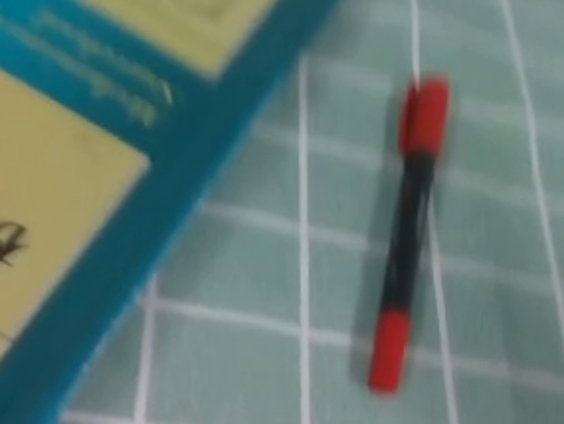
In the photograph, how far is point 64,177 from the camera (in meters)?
0.34

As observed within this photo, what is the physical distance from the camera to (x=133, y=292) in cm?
33.1

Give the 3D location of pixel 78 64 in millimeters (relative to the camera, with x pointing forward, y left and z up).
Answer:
(370, 62, 45)

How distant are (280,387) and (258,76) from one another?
0.11 m

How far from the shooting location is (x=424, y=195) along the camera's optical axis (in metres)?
0.41

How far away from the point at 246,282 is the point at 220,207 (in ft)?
0.10

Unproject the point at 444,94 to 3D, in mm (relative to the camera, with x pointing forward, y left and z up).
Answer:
(438, -60, 43)

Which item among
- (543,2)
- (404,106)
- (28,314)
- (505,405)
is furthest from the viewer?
(543,2)

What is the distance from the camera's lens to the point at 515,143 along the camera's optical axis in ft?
1.49

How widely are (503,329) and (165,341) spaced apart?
11.6 cm

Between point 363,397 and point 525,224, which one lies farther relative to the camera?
point 525,224

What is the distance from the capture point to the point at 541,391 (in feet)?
1.26

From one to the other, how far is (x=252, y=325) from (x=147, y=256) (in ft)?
0.14

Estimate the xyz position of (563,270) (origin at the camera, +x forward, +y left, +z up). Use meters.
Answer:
(0.420, -0.099, -0.021)

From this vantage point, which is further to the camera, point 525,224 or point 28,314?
point 525,224

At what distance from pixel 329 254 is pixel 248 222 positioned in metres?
0.03

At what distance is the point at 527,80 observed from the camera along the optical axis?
47.9 centimetres

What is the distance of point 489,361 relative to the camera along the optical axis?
0.38m

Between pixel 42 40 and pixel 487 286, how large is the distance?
166 mm

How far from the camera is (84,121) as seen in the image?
35.7cm

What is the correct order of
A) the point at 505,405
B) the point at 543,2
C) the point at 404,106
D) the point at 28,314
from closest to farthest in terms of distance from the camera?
the point at 28,314 < the point at 505,405 < the point at 404,106 < the point at 543,2

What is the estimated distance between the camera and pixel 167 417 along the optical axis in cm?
33.4
